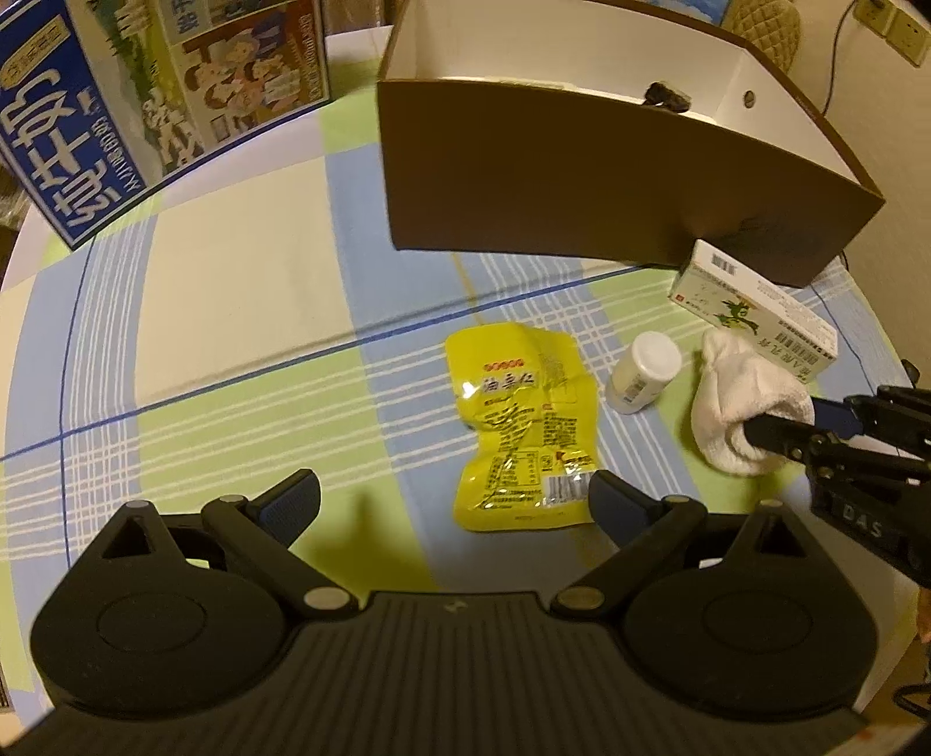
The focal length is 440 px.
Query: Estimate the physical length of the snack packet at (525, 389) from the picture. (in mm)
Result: 101 mm
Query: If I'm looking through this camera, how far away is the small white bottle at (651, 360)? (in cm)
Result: 18.7 cm
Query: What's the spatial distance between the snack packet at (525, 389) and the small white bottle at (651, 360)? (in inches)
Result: 2.5 in
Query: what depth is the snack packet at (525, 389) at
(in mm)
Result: 208 mm
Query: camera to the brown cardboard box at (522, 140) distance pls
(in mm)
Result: 185 mm
